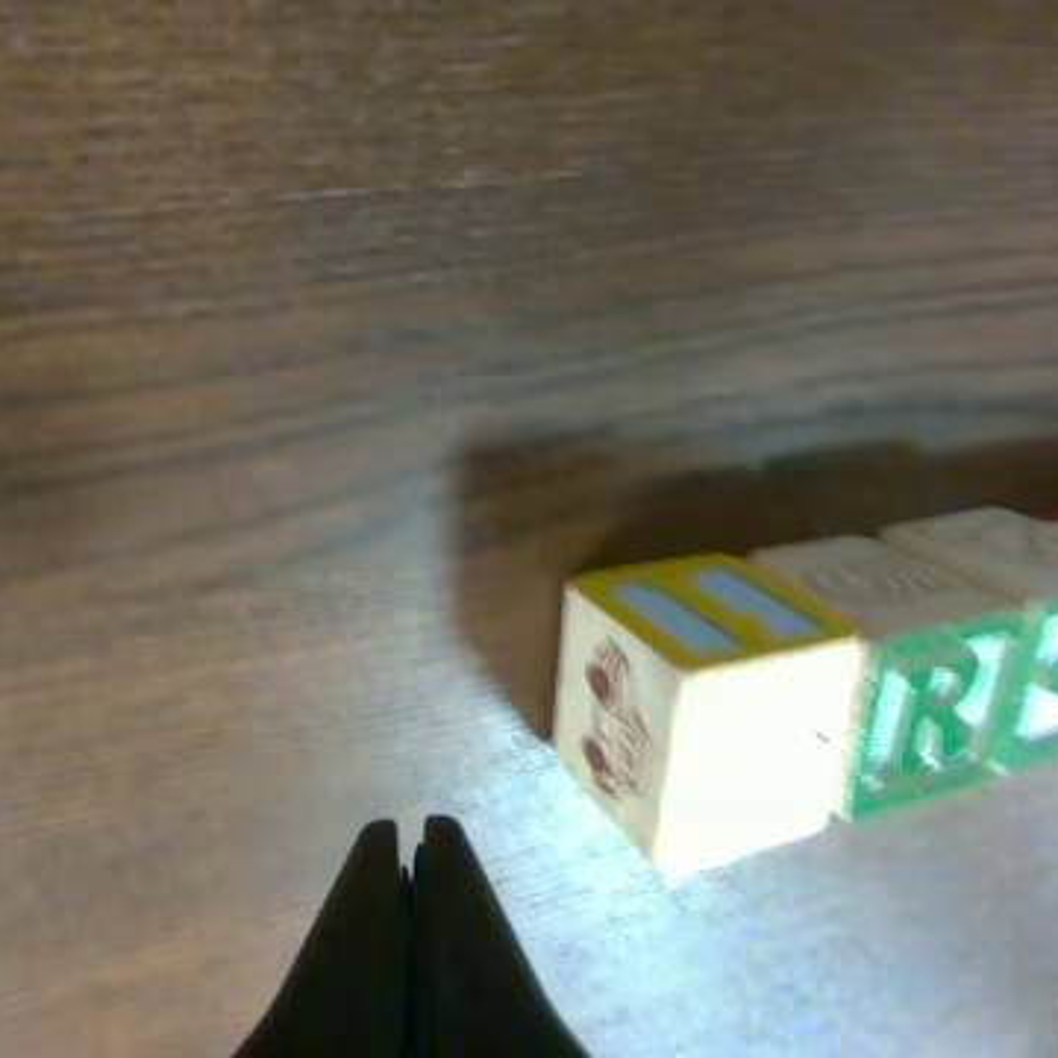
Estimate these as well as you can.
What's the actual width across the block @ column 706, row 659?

3.9 cm

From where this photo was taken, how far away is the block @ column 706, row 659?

12.0 cm

